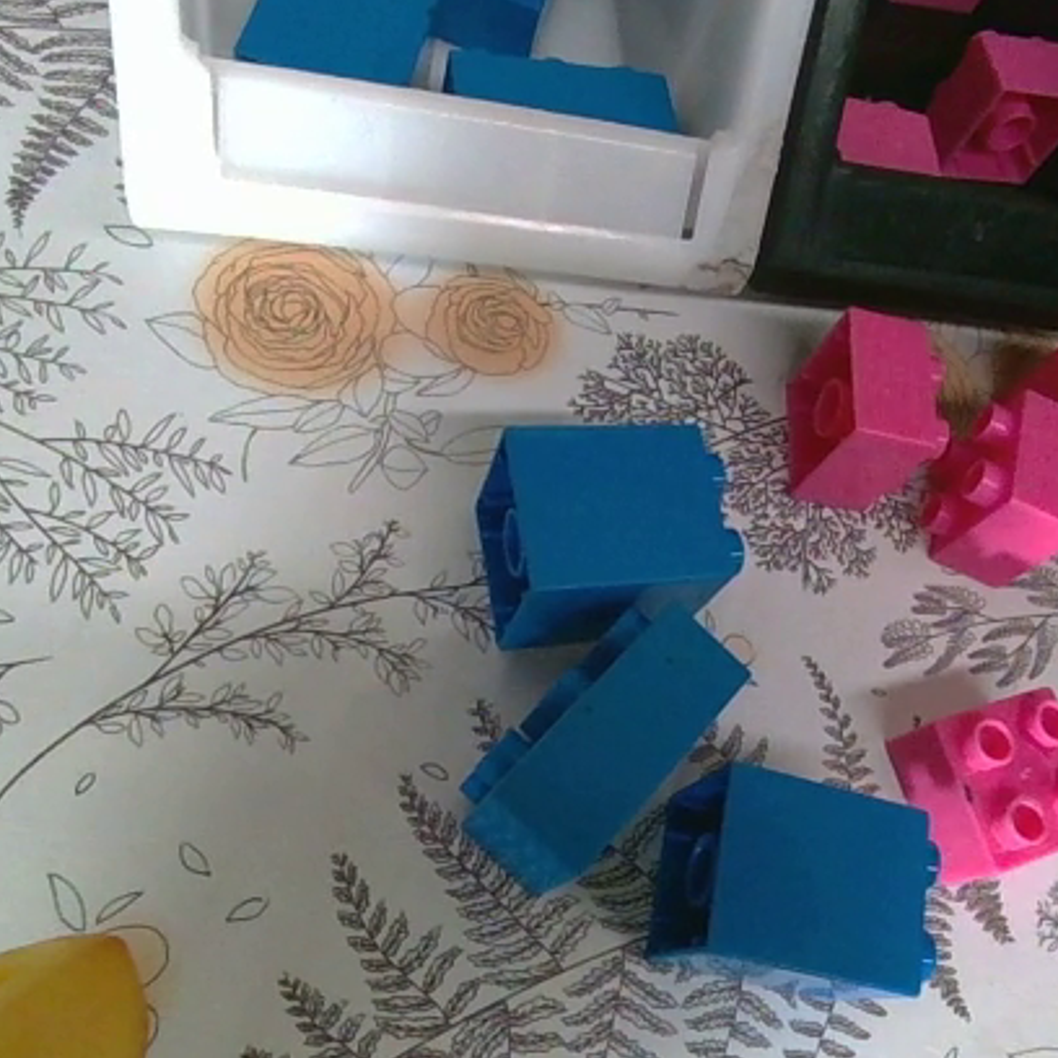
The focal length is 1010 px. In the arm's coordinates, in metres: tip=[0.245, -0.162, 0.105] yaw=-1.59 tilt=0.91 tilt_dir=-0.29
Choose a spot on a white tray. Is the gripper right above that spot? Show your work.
White tray: at (411, 167)
Where the gripper would land: (471, 1014)
Gap right in the picture ≈ -0.027 m
Gap up in the picture ≈ 0.144 m
Picture right, in the arm's axes = (cos(yaw), sin(yaw)) = (cos(-1.59), sin(-1.59)) = (-0.019, -1.000)
Picture up, in the arm's axes = (-sin(yaw), cos(yaw)) = (1.000, -0.019)
Move = gap right * picture right + gap up * picture up = -0.027 * (-0.019, -1.000) + 0.144 * (1.000, -0.019) = (0.145, 0.024) m
New position = tip + move = (0.245, -0.162) + (0.145, 0.024) = (0.390, -0.138) m
Length of the move = sqrt(0.145^2 + 0.024^2) = 0.147 m
Lined up (within 0.02 m)? 0.147 >= 0.02, so no
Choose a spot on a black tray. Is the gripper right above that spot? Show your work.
Black tray: at (1004, 273)
Where the gripper would land: (471, 1014)
Gap right in the picture ≈ 0.107 m
Gap up in the picture ≈ 0.155 m
Picture right, in the arm's axes = (cos(yaw), sin(yaw)) = (cos(-1.59), sin(-1.59)) = (-0.019, -1.000)
Picture up, in the arm's axes = (-sin(yaw), cos(yaw)) = (1.000, -0.019)
Move = gap right * picture right + gap up * picture up = 0.107 * (-0.019, -1.000) + 0.155 * (1.000, -0.019) = (0.153, -0.110) m
New position = tip + move = (0.245, -0.162) + (0.153, -0.110) = (0.398, -0.272) m
Length of the move = sqrt(0.153^2 + (-0.110)^2) = 0.188 m
Lined up (within 0.02 m)? 0.188 >= 0.02, so no
